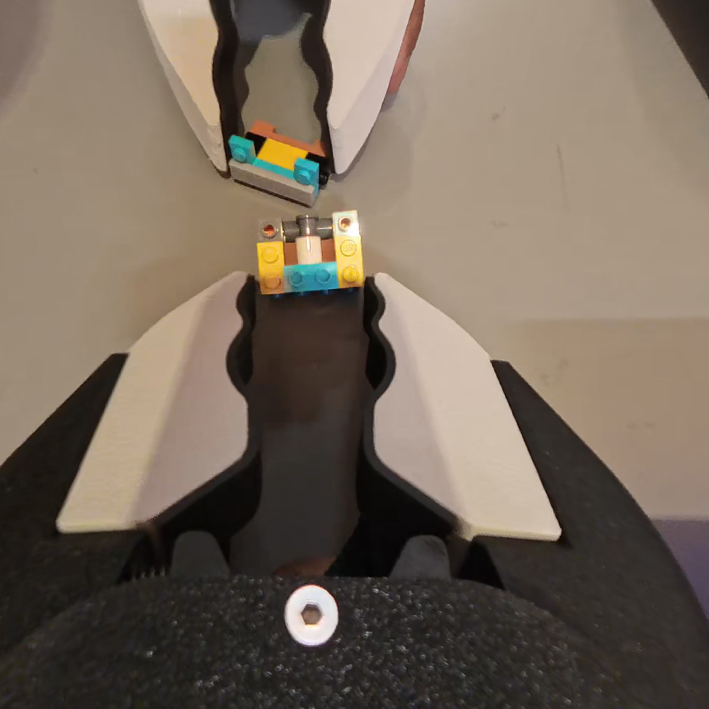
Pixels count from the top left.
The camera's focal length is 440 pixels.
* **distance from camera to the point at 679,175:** 0.164 m
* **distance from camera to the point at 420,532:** 0.073 m
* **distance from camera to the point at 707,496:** 0.149 m
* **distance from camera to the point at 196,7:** 0.116 m
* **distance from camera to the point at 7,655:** 0.050 m
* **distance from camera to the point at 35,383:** 0.146 m
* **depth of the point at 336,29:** 0.119 m
